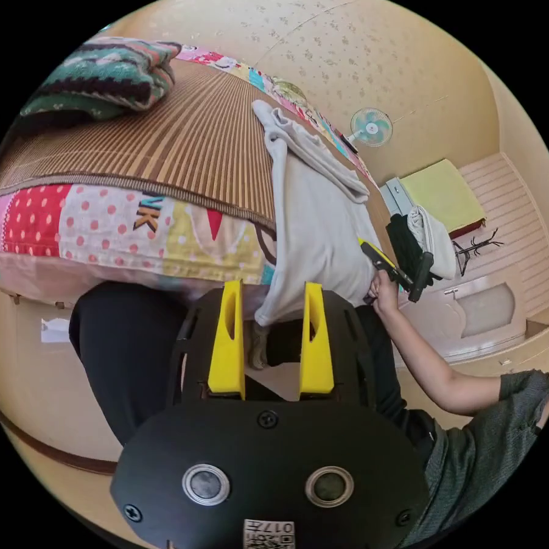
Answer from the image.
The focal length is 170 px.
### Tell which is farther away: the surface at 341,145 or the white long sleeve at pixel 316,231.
The surface at 341,145

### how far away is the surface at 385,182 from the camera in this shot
208.9 cm

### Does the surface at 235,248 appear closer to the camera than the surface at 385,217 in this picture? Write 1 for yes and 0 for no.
1

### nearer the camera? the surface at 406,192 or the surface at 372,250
The surface at 372,250

